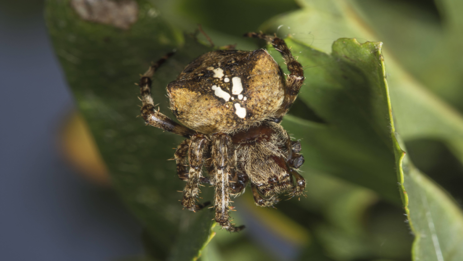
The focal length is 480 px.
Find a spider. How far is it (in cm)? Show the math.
Pixel: (232, 126)
Edges: (220, 50), (243, 227)
Apparent span = √((243 - 220)² + (227 - 50)²) = 178 px
Real span ≈ 1.7 cm
Depth = focal length · real span / apparent span = 480 · 1.7 / 178 = 4.6 cm
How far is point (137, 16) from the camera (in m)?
0.05
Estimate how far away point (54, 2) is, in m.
0.05
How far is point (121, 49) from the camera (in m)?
0.05
